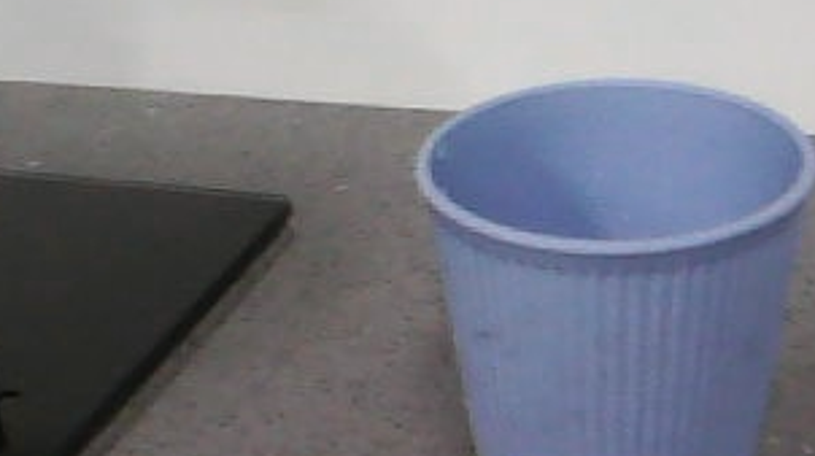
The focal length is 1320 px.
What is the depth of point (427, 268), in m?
0.45
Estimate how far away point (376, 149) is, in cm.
53.1
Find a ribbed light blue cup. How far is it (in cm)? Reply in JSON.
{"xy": [616, 217], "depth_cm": 30.3}
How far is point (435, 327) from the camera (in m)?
0.41
